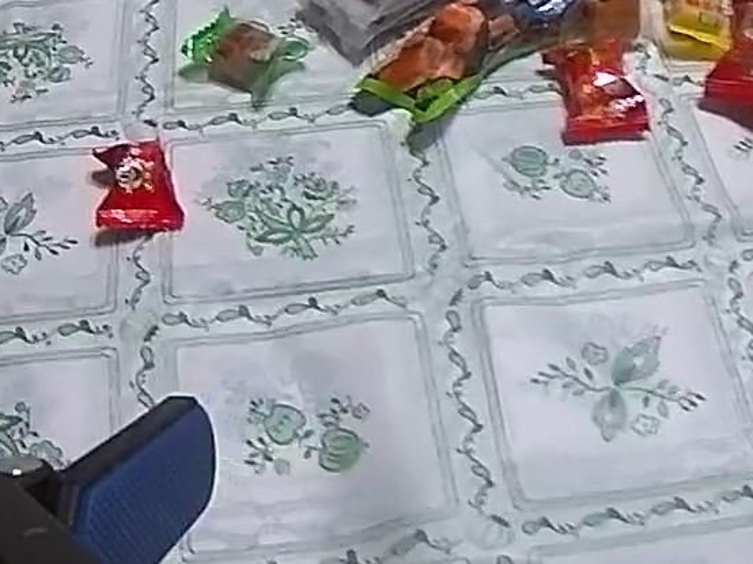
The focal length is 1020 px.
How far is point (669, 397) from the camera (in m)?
0.321
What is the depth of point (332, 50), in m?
0.406
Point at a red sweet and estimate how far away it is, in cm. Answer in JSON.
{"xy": [139, 203], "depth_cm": 33.7}
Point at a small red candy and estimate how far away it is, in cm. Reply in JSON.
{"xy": [600, 93], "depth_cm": 38.4}
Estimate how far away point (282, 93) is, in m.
0.389
